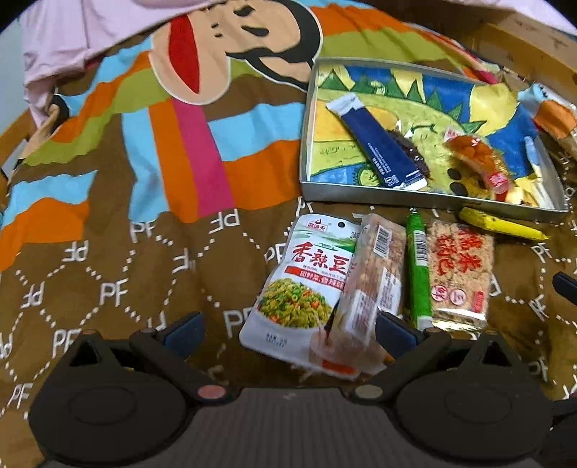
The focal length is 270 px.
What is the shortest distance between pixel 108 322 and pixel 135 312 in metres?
0.03

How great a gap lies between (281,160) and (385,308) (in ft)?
0.68

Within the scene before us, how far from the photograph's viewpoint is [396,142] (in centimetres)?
29.4

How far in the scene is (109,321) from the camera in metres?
0.20

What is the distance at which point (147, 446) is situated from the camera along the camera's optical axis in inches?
1.43

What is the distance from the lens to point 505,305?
0.20 metres

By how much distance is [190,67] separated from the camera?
0.32 m

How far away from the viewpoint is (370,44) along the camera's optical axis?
34.5 cm

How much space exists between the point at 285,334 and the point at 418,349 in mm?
137

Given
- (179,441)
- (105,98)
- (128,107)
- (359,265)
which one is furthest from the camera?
(105,98)

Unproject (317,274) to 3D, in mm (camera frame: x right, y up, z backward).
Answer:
(23, -21, -233)

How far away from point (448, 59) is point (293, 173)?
0.41 m

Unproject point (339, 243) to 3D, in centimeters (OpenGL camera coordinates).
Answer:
(4.7, 0.7, -25.6)

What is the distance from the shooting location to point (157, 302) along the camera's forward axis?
0.685ft

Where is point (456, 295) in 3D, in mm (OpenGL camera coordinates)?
(148, -41, -205)

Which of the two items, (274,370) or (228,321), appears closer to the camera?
(274,370)

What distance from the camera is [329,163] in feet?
1.00

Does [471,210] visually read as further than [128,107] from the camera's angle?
No

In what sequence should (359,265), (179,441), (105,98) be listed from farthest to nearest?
(105,98)
(359,265)
(179,441)

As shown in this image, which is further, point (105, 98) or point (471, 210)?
point (105, 98)

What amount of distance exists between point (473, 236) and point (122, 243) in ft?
1.16

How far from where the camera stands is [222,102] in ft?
1.03

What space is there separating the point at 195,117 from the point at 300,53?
20.6 centimetres
